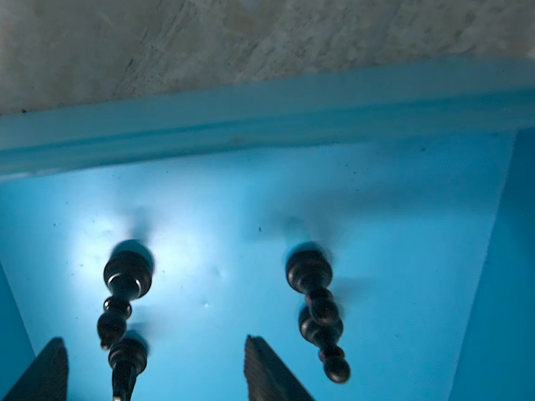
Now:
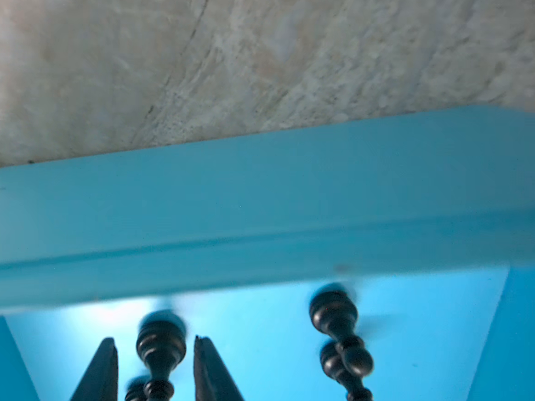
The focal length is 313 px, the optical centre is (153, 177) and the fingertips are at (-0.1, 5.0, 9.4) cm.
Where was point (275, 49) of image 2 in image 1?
[244, 2]
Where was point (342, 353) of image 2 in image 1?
[310, 305]
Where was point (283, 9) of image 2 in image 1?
out of view
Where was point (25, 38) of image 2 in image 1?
out of view
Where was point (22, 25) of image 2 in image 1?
out of view
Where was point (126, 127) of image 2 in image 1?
[108, 79]
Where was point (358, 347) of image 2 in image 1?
[326, 298]
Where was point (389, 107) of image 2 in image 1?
[358, 59]
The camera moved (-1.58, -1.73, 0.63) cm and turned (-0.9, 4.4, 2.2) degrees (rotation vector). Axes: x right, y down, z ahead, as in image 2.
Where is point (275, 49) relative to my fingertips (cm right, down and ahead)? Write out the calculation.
In image 1: (244, 2)
Lens distortion: small
With the camera's turn undone = (244, 2) rotated by (0.9, -4.4, -2.2) degrees = (212, -4)
Parallax in x = 212 - 275 = -63 px
Pixels from centre = 212 - 153 = 59 px
Depth = (focal length × move right - pixels from centre × move ahead) / parallax = (313 × (-1.58) - 59 × 0.63) / (-63) = (-494.54 - 37.17) / (-63) = -531.71 / (-63) = 8.4 cm
Right of the camera ≈ 3.3 cm
Down from the camera ≈ -3.2 cm
From the fingertips = (right, down, depth) - fingertips = (3.3, -3.2, 8.4) - (-0.1, 5.0, 9.4) = (3.4, -8.2, -1.0) cm
Between the fingers? no
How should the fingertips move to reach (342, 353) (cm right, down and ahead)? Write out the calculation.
In image 1: (310, 305)
Lens distortion: small
With the camera's turn undone = (310, 305) rotated by (0.9, -4.4, -2.2) degrees = (285, 290)
Parallax in y = 290 - 353 = -63 px
Pixels from centre = 290 - 177 = 113 px
Depth = (focal length × move down - pixels from centre × move ahead) / parallax = (313 × (-1.73) - 113 × 0.63) / (-63) = (-541.49 - 71.19) / (-63) = -612.68 / (-63) = 9.7 cm
Right of the camera ≈ 5.9 cm
Down from the camera ≈ 5.1 cm
From the fingertips = (right, down, depth) - fingertips = (5.9, 5.1, 9.7) - (-0.1, 5.0, 9.4) = (6.0, 0.1, 0.3) cm
Between the fingers? no
